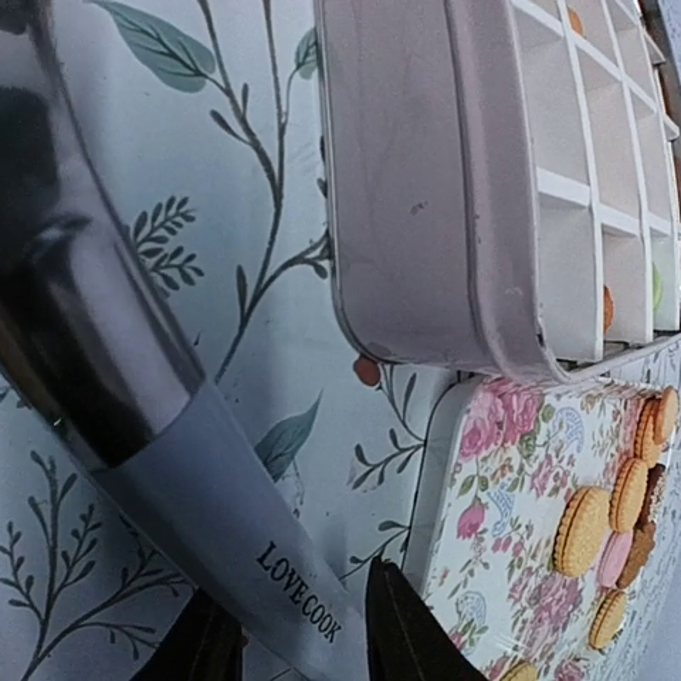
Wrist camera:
If the gripper visits the cookie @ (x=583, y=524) and then comes home, is the homeward part of the trip rightward as seen from the wrist camera?
A. yes
B. no
B.

After a pan to centre the cookie that goes twice as far as needed, on which side of centre does the cookie end up, right or left?
A. right
B. left
B.

If we cropped this photo down to only its right half, would the part of the tray @ (x=498, y=485) still be in it?
A. no
B. yes
B.

